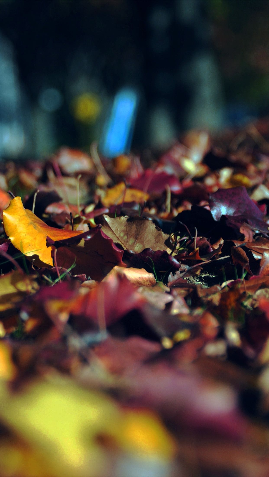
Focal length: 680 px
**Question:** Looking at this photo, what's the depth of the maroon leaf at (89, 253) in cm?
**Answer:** 66.4 centimeters

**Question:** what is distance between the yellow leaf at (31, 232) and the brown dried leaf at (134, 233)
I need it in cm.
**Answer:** 10.5 centimeters

